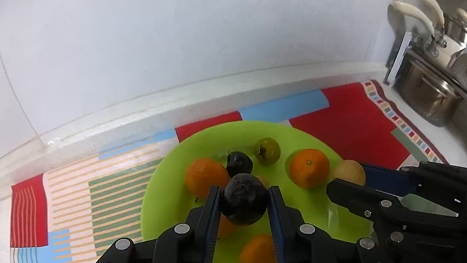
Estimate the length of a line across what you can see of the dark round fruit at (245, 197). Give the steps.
Real size ≈ 2.9 cm
Opposite edges: (236, 225), (253, 175)
Size in the image = √((253 - 236)² + (225 - 175)²) = 53 px
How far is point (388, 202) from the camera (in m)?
0.087
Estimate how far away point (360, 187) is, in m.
0.107
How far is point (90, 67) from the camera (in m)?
0.151
